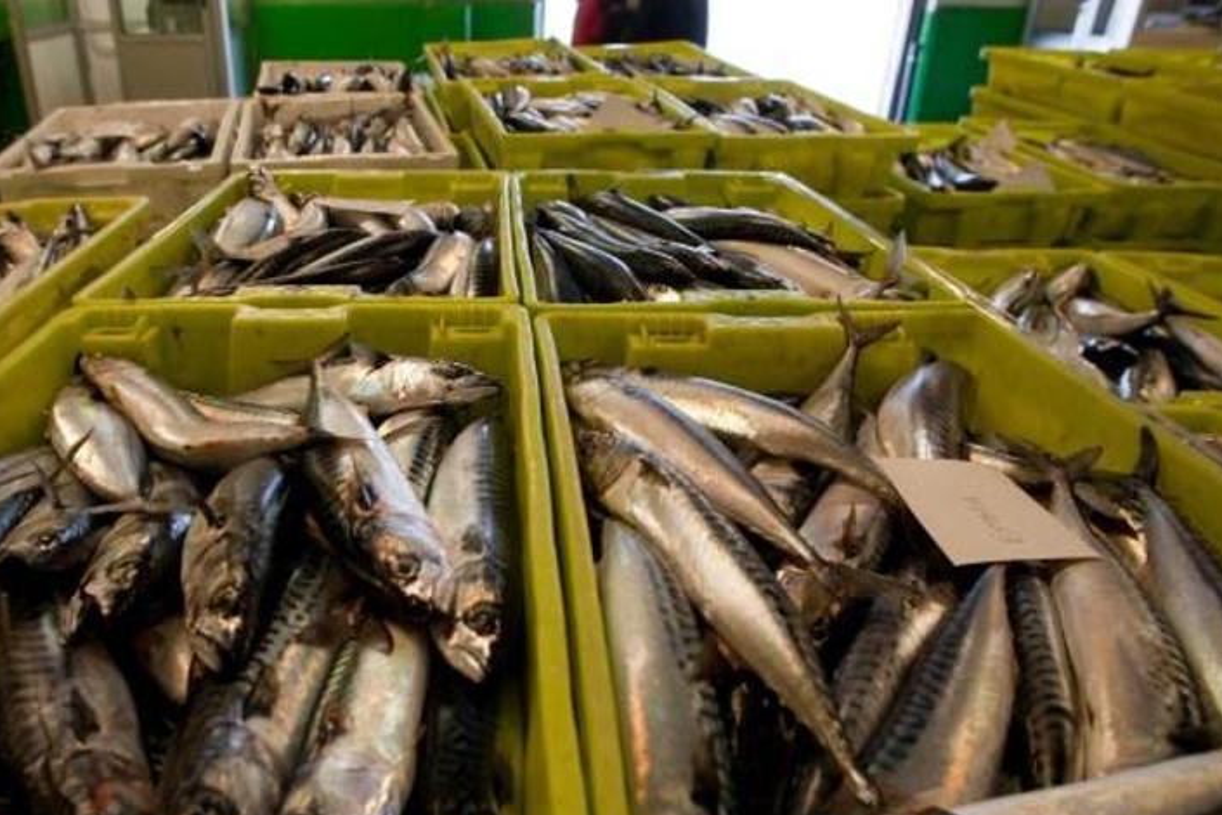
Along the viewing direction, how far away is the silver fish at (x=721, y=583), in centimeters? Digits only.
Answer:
57.5
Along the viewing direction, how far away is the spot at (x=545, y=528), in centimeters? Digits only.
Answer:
55.0
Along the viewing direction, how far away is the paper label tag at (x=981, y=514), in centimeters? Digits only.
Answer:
63.9
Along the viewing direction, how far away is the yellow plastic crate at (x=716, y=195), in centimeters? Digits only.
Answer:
121.0
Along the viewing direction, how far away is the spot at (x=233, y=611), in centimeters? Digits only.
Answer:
53.7
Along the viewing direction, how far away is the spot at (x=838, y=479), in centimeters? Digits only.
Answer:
70.0
